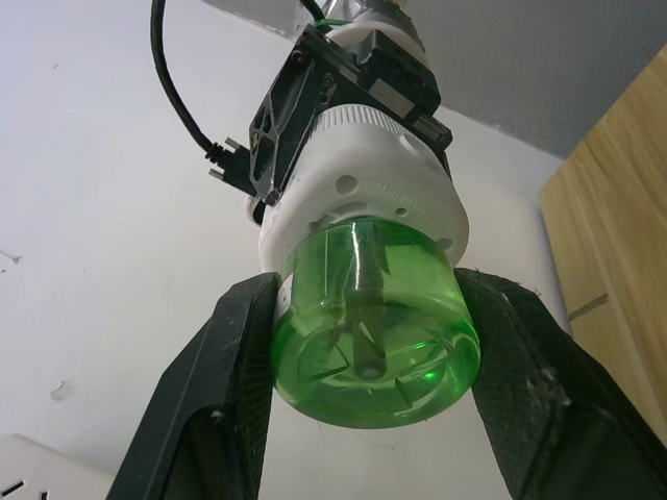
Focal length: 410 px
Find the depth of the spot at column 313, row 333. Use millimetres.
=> 75 millimetres
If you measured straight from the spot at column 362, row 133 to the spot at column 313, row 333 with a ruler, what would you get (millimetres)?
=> 55 millimetres
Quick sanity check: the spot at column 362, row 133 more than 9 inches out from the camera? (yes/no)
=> No
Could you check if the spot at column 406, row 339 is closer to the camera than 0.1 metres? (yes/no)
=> Yes
